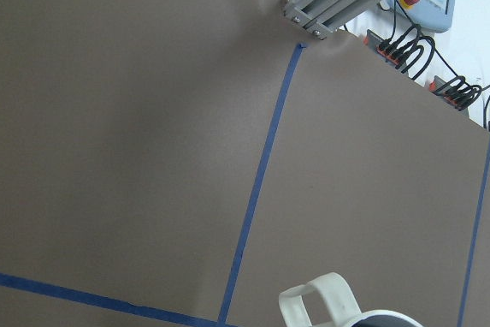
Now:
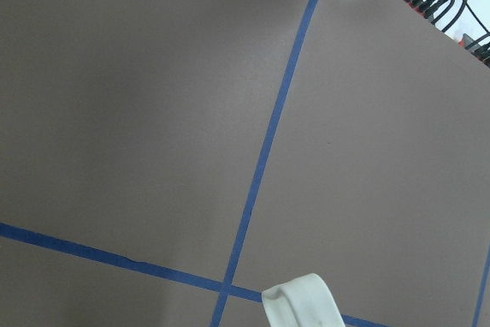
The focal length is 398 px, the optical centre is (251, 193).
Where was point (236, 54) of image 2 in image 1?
[225, 112]
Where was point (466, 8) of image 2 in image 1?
[435, 53]
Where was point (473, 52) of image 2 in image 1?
[444, 94]
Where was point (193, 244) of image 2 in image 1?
[189, 287]
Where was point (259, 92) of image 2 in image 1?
[247, 145]
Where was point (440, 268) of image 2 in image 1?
[420, 298]
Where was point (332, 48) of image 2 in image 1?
[312, 101]
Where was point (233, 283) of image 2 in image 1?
[226, 322]
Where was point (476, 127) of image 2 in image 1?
[448, 165]
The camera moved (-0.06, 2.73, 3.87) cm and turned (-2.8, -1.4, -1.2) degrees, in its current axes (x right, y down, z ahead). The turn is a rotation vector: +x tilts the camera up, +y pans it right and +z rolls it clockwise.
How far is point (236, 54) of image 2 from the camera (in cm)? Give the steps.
Same point in image 1: (225, 112)
Lens distortion: small
With the camera's turn undone = (225, 112) rotated by (2.8, 1.4, 1.2) degrees = (236, 91)
Shift in y = 91 − 54 = 37 px
Pixels from centre = 91 − 193 = -102 px
Depth = (focal length × move down − pixels from centre × move ahead) ÷ shift = (398 × 2.73 − (-102) × 3.87) ÷ 37 = (1086.54 − (-394.74)) ÷ 37 = 1481.28 ÷ 37 = 40.0 cm
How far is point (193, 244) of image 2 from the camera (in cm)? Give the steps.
Same point in image 1: (189, 287)
Lens distortion: small
With the camera's turn undone = (189, 287) rotated by (2.8, 1.4, 1.2) degrees = (198, 265)
Shift in y = 265 − 244 = 21 px
Pixels from centre = 265 − 193 = 72 px
Depth = (focal length × move down − pixels from centre × move ahead) ÷ shift = (398 × 2.73 − 72 × 3.87) ÷ 21 = (1086.54 − 278.64) ÷ 21 = 807.9 ÷ 21 = 38.5 cm
